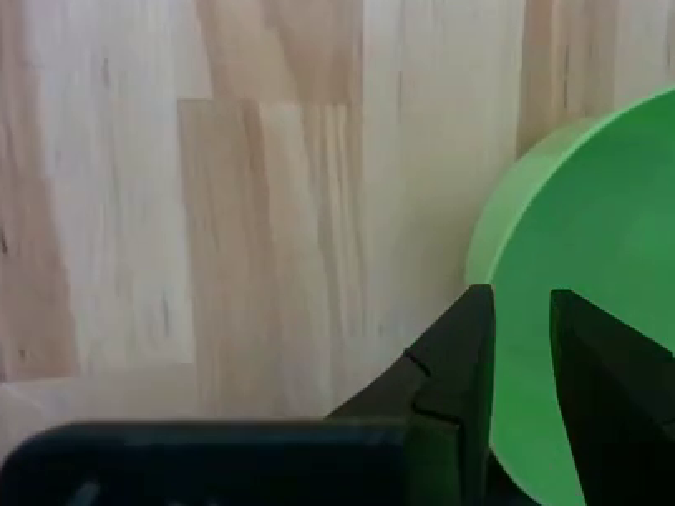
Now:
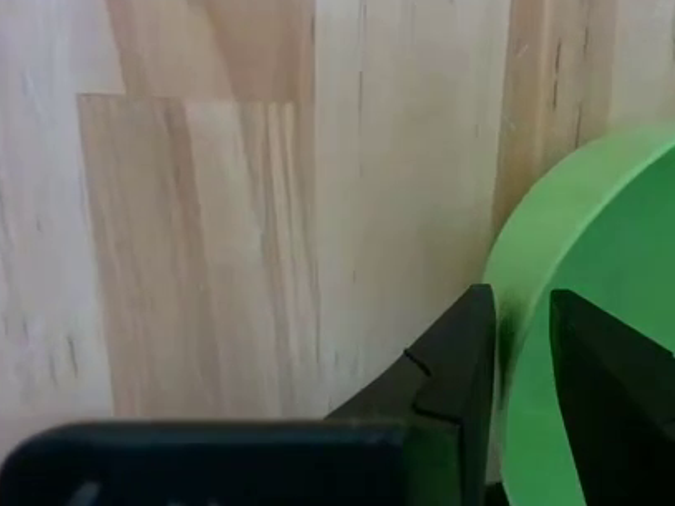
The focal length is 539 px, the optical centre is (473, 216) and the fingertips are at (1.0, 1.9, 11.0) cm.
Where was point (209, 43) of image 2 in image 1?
[279, 55]
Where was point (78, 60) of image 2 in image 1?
[179, 71]
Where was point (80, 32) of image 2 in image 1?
[181, 49]
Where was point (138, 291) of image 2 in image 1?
[218, 264]
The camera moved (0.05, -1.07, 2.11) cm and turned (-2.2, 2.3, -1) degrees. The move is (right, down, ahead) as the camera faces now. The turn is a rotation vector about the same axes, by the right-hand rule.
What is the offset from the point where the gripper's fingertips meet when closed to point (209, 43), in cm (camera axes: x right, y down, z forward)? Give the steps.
In image 1: (279, 55)
Lens distortion: small
Without the rotation = (279, 55) rotated by (2.2, -2.3, 1) degrees = (255, 26)
Shift in x = 255 − 209 = 46 px
Pixels from centre = 255 − 473 = -218 px
Depth = (focal length × move right − pixels from centre × move ahead) / shift = (539 × 0.05 − (-218) × 2.11) / 46 = (26.95 − (-459.98)) / 46 = 486.93 / 46 = 10.6 cm
Right of the camera = (x − centre x) × depth / focal length = (209 − 473) × 10.6 / 539 = -5.2 cm
Down from the camera = (y − centre y) × depth / focal length = (43 − 216) × 10.6 / 539 = -3.4 cm
Offset = (right, down, depth) − fingertips = (-5.2, -3.4, 10.6) − (1.0, 1.9, 11.0) = (-6.2, -5.3, -0.4) cm
Between the fingers? no
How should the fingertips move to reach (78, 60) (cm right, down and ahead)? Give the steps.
In image 1: (179, 71)
Lens distortion: small
Without the rotation = (179, 71) rotated by (2.2, -2.3, 1) degrees = (150, 39)
Shift in x = 150 − 78 = 72 px
Pixels from centre = 150 − 473 = -323 px
Depth = (focal length × move right − pixels from centre × move ahead) / shift = (539 × 0.05 − (-323) × 2.11) / 72 = (26.95 − (-681.53)) / 72 = 708.48 / 72 = 9.8 cm
Right of the camera = (x − centre x) × depth / focal length = (78 − 473) × 9.8 / 539 = -7.2 cm
Down from the camera = (y − centre y) × depth / focal length = (60 − 216) × 9.8 / 539 = -2.8 cm
Offset = (right, down, depth) − fingertips = (-7.2, -2.8, 9.8) − (1.0, 1.9, 11.0) = (-8.2, -4.7, -1.2) cm
Between the fingers? no
